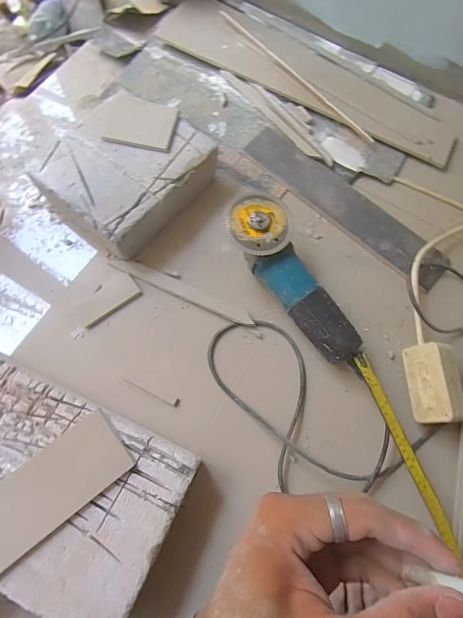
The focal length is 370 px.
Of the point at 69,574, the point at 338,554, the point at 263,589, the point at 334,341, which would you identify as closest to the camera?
the point at 263,589

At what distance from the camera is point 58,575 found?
393 millimetres

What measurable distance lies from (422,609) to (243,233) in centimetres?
43.1

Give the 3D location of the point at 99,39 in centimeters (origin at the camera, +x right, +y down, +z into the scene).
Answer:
(-25.2, -51.7, 70.7)

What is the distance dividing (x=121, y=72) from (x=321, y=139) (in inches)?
15.64

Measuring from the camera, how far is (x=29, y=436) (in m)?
0.438

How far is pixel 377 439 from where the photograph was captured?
1.660ft

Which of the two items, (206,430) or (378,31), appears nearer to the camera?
(206,430)

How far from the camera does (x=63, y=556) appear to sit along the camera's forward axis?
398mm

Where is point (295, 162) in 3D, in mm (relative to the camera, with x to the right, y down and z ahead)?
(112, -257, 648)

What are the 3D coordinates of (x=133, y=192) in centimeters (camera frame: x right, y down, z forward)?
(-14.5, -17.3, 54.7)

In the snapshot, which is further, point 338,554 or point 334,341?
point 334,341

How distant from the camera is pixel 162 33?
0.718 meters

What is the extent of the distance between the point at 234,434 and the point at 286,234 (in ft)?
0.948

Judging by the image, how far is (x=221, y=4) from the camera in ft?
2.390

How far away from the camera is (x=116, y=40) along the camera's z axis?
27.80 inches

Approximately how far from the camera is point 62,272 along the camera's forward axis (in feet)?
1.909

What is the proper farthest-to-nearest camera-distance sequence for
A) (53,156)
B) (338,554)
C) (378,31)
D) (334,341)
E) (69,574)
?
1. (378,31)
2. (53,156)
3. (334,341)
4. (69,574)
5. (338,554)

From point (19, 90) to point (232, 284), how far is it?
551 millimetres

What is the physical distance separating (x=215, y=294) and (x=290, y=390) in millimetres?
184

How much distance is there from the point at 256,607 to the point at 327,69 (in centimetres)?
80.2

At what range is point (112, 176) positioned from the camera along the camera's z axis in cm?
55.4

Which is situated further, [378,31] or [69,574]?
[378,31]
